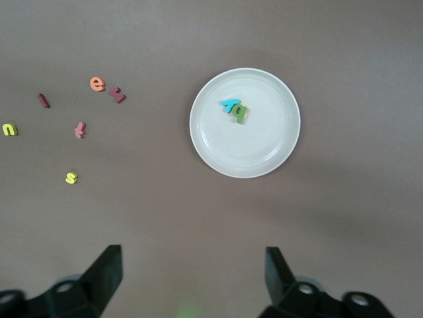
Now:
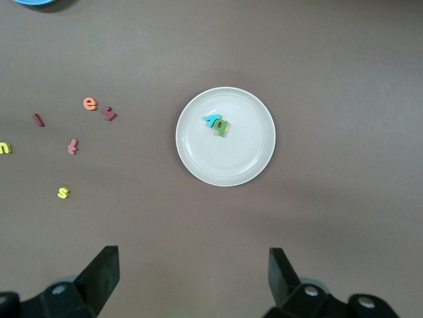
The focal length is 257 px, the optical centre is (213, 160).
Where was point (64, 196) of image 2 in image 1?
[72, 181]
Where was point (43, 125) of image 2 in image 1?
[48, 106]
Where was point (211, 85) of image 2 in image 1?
[230, 65]
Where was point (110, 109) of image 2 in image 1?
[118, 90]
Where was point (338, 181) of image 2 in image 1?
[366, 176]
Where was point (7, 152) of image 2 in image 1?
[13, 134]
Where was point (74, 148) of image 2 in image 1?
[81, 132]
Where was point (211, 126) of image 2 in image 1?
[228, 112]
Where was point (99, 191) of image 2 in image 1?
[108, 177]
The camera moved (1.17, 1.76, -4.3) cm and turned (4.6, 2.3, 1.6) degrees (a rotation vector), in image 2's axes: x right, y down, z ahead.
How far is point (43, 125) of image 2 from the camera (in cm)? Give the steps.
Match in image 1: (48, 106)
Lens distortion: small
With the camera's turn undone = (48, 106) rotated by (-4.6, -2.3, -1.6) degrees = (34, 131)
Disparity in x = 34 - 43 = -9 px, too small to triangulate
Depth by eye ≈ 55.1 cm
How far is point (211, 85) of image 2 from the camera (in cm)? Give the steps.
Match in image 1: (230, 65)
Lens distortion: small
With the camera's turn undone = (230, 65) rotated by (-4.6, -2.3, -1.6) degrees = (217, 88)
Disparity in x = 217 - 211 = 6 px, too small to triangulate
Depth by eye ≈ 51.4 cm
